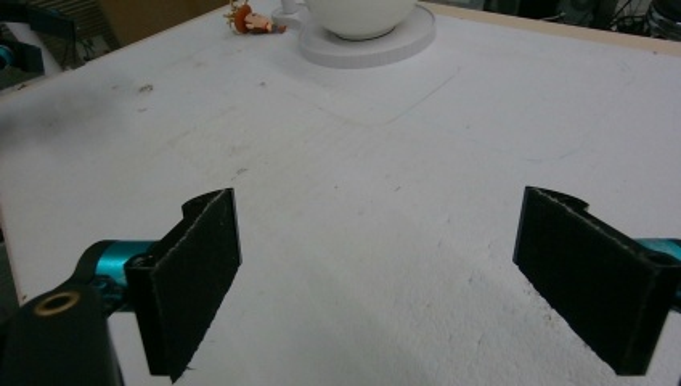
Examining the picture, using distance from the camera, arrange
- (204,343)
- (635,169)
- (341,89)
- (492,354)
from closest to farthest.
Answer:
(492,354) < (204,343) < (635,169) < (341,89)

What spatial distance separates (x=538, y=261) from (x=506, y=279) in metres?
0.104

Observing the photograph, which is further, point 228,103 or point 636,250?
point 228,103

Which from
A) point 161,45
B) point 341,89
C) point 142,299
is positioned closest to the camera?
point 142,299

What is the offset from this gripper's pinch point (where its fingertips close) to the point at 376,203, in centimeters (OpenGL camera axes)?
(1.6, -0.1, -12.5)

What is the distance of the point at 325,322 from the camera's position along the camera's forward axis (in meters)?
0.183

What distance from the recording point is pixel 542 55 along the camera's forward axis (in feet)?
1.117

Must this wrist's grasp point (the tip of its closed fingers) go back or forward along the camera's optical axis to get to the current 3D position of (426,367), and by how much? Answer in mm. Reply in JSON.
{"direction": "forward", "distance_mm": 49}

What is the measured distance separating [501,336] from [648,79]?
271 millimetres

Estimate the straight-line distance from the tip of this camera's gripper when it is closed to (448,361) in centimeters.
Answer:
9.6

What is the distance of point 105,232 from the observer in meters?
0.257

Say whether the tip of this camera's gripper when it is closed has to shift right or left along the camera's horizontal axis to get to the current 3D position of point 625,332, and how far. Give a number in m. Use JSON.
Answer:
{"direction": "right", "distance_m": 0.046}

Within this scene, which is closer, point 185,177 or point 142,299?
point 142,299

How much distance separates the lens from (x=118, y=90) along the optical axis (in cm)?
43.4

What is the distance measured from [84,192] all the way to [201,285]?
0.945 ft

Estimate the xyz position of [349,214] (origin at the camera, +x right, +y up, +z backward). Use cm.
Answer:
(0.6, -1.5, -23.3)

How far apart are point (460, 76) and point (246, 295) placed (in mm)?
276

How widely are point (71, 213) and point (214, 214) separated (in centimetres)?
26.5

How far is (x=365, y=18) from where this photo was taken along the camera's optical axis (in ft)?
1.177

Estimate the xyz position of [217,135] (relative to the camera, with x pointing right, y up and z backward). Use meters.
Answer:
(-0.115, 0.053, -0.326)

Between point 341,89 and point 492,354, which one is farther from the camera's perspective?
point 341,89

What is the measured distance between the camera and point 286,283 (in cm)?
20.3

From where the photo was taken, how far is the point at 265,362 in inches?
6.82

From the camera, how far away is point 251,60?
438mm

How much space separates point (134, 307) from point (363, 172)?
0.677 ft

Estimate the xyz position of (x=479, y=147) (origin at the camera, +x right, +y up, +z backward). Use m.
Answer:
(0.104, 0.034, -0.261)

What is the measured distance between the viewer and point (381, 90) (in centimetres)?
33.9
